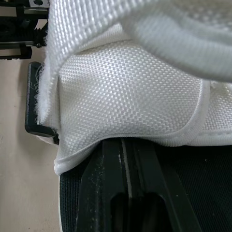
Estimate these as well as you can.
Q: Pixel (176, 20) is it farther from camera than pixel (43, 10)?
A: no
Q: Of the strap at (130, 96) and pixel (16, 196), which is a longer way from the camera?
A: pixel (16, 196)
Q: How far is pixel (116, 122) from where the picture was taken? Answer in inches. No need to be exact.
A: about 3 inches
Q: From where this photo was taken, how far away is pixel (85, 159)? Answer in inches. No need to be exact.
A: about 3 inches
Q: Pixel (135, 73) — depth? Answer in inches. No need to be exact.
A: about 3 inches
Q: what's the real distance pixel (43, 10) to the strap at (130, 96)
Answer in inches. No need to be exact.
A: about 4 inches
